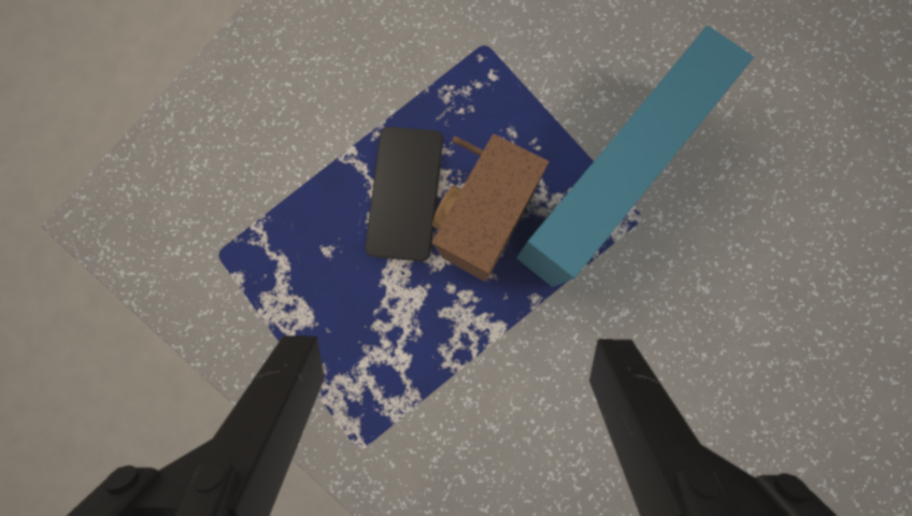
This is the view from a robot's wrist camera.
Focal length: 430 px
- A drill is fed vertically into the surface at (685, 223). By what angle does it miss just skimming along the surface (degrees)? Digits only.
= 90
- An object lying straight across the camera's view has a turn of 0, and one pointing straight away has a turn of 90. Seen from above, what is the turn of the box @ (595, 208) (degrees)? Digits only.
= 50
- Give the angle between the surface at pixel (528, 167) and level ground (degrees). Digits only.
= 0
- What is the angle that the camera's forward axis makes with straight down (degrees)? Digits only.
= 8
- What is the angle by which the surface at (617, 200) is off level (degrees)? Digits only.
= 0
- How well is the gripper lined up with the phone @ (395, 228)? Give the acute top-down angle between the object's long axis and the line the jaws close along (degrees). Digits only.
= 85
